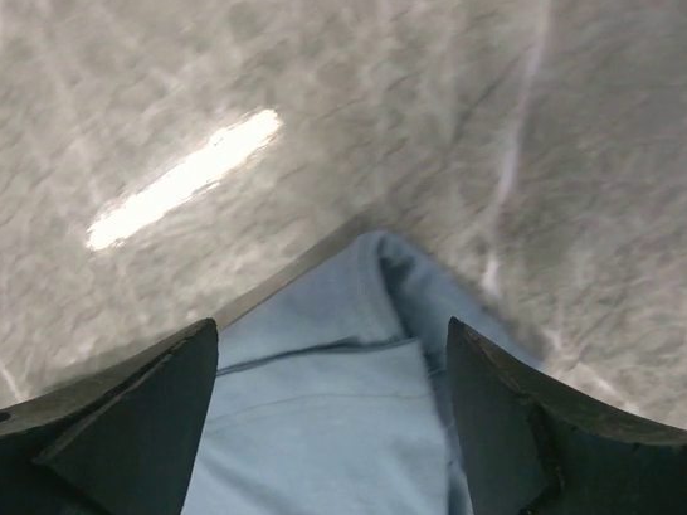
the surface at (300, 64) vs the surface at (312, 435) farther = The surface at (312, 435).
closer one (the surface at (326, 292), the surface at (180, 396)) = The surface at (180, 396).
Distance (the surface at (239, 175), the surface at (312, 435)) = 10.2 cm.
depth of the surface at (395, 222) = 17.2 cm.
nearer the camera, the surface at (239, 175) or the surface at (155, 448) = The surface at (155, 448).
